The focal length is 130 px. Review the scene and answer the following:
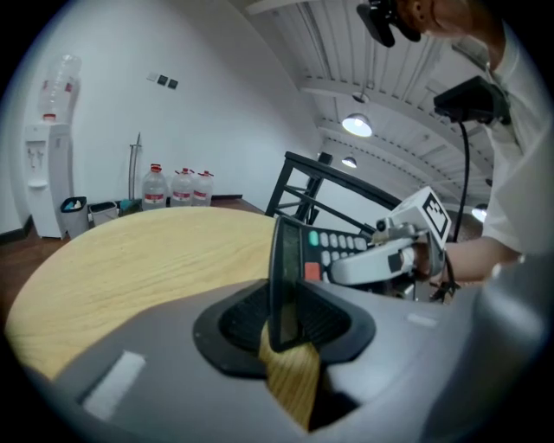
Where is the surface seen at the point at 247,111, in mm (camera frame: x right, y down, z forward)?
(-466, -1601, 1601)

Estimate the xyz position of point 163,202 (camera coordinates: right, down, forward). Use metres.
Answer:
(-1.252, -0.169, 1.148)

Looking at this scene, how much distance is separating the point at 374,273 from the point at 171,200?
1822 mm

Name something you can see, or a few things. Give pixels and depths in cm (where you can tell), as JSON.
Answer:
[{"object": "dispenser", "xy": [39, 172]}, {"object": "calculator", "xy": [285, 278], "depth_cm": 10.8}]

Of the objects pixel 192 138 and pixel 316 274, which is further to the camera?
pixel 192 138

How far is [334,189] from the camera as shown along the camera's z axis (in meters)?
5.521

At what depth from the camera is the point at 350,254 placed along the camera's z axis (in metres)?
0.149

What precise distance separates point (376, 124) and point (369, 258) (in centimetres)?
424.4

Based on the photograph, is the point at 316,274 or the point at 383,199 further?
the point at 383,199

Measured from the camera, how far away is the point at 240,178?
90.72 inches

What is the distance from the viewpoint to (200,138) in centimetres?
130.8

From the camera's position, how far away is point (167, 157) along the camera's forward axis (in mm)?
1097

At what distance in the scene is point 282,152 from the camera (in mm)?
3015

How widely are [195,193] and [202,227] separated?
1.637 meters

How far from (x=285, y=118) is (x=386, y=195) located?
270.8 centimetres

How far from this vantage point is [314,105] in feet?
9.526

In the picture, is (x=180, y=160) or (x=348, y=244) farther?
(x=180, y=160)

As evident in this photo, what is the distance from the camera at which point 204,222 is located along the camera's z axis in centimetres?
21.9
